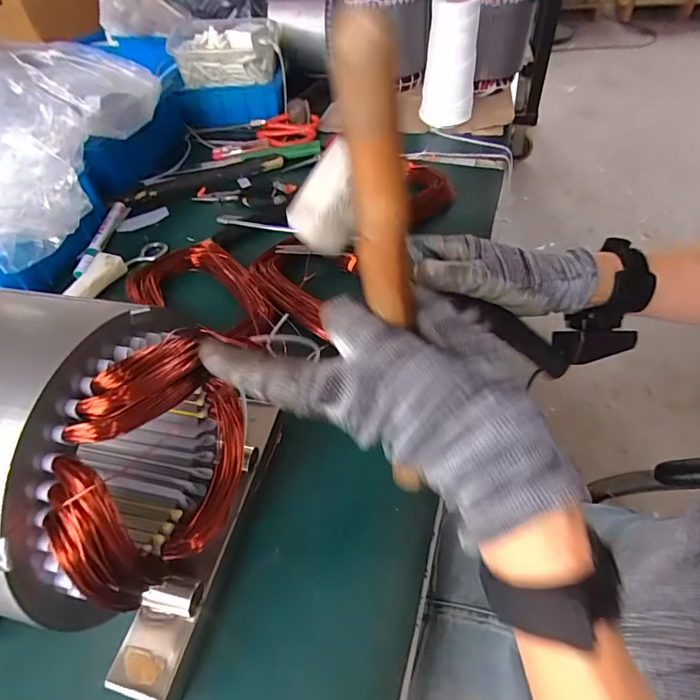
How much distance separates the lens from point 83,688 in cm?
26.3

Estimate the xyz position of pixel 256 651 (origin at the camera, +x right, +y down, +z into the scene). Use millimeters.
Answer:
(-58, 187, 279)

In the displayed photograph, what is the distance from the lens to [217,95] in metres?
0.681

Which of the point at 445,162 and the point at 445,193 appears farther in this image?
the point at 445,162

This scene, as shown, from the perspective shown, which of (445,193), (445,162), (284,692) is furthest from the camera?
(445,162)

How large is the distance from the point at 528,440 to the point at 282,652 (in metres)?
0.208

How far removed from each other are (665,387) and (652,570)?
0.977 m

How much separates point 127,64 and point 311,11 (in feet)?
1.144

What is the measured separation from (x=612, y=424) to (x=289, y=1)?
1171 mm

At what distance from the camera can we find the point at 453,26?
611 millimetres

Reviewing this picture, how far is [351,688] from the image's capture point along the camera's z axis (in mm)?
266

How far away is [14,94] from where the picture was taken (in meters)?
0.441

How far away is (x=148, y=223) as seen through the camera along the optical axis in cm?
58.3

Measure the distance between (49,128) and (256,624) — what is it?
0.503m

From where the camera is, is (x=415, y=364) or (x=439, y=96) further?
(x=439, y=96)

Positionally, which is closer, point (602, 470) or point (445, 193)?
point (445, 193)

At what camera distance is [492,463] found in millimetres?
192

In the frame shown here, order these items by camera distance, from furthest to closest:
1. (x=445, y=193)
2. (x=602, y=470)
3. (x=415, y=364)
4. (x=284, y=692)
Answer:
1. (x=602, y=470)
2. (x=445, y=193)
3. (x=284, y=692)
4. (x=415, y=364)

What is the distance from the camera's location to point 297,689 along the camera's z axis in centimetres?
26.6

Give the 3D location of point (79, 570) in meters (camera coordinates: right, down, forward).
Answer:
(-0.104, 0.085, 0.174)

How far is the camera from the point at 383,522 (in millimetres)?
319

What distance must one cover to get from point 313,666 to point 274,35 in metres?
0.787

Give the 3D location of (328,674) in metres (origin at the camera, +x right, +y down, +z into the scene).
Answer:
(-0.013, 0.195, 0.271)
